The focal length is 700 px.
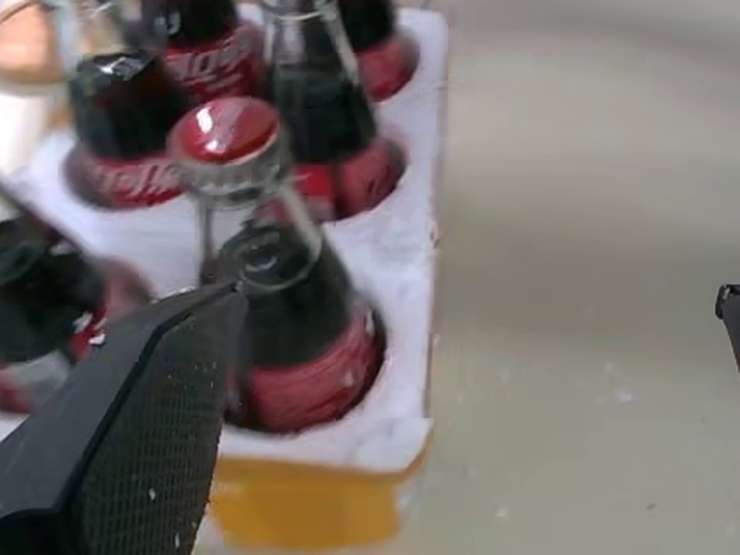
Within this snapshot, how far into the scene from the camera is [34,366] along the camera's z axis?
8.56 inches

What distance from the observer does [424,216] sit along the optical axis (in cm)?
25.9

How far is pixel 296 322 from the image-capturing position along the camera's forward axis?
0.653 feet

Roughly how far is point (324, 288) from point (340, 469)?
0.052 metres

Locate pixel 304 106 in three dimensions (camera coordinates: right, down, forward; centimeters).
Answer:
(-2.3, -6.1, 24.9)

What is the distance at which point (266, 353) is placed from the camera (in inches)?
7.89

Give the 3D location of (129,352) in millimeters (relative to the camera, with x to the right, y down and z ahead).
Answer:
(-25, 8, 75)

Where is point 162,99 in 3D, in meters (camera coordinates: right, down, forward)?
(-0.078, -0.067, 0.265)

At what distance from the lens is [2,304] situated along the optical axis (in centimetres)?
20.6

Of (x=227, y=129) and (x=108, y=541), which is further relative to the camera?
(x=227, y=129)

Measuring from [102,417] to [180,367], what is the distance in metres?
0.015

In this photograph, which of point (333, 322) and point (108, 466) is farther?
point (333, 322)

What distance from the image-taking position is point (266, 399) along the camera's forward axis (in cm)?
21.0

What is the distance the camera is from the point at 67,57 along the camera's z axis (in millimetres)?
249

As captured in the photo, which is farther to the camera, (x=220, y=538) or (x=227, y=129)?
(x=220, y=538)

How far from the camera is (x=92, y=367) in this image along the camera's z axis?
73 millimetres

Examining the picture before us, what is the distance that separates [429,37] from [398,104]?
0.053m

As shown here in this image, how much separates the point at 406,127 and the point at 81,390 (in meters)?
0.240

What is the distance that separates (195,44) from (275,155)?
6.67 inches

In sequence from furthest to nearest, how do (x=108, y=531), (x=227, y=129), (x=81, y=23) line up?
1. (x=81, y=23)
2. (x=227, y=129)
3. (x=108, y=531)

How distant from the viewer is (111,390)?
6.9cm

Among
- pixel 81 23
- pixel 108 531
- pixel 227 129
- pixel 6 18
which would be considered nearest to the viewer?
pixel 108 531

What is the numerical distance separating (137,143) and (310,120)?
6.8 cm
